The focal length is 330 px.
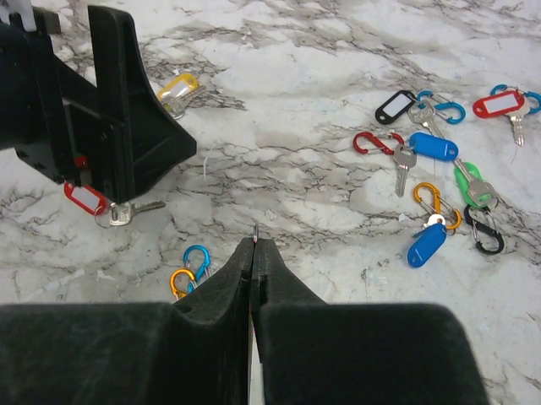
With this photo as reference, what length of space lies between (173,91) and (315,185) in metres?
0.18

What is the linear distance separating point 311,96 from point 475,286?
0.24m

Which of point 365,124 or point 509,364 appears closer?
point 509,364

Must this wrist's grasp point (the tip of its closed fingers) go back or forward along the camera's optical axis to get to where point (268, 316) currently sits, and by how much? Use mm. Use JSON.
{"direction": "back", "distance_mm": 115}

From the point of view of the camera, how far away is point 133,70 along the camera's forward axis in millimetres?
165

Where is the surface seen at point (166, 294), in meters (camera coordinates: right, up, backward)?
(-0.092, -0.078, -0.287)

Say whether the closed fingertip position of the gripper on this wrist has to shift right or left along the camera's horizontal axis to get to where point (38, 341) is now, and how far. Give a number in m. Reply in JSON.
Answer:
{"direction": "left", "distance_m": 0.016}

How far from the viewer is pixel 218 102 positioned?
349mm

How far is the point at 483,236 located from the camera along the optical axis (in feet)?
0.99

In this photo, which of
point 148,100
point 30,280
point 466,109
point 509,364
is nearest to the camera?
point 148,100

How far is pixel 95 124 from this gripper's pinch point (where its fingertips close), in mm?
107

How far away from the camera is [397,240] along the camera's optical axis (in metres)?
0.30

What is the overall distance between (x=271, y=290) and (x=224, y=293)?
1.2 cm

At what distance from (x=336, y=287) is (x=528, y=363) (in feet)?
0.54

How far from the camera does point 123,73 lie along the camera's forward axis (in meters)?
0.16

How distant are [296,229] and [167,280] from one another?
0.401 feet

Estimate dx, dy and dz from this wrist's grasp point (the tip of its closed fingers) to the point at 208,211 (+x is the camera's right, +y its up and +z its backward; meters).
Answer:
(-0.053, 0.011, -0.162)

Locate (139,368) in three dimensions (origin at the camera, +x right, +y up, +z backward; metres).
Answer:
(-0.012, -0.015, -0.030)

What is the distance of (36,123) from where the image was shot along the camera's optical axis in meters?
0.17

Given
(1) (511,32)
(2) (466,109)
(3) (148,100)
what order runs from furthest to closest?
(1) (511,32), (2) (466,109), (3) (148,100)

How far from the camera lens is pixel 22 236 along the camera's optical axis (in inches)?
11.95

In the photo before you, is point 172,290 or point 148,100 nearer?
point 148,100

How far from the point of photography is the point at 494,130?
33.8 cm

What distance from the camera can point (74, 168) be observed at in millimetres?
188

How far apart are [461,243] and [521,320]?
0.08m

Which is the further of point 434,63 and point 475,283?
point 434,63

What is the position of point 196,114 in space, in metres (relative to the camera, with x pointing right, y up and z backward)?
(-0.078, 0.093, -0.344)
